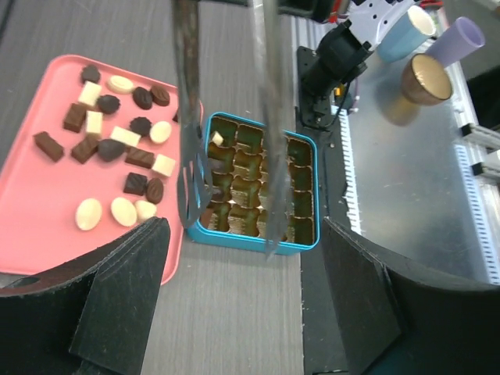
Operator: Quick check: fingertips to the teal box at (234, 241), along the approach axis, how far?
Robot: Something like 12.7 cm.
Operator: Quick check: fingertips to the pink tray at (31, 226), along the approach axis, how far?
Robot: Something like 11.3 cm.
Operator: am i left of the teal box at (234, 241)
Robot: no
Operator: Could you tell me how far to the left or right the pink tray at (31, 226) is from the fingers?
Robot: Around 25.1 cm left.
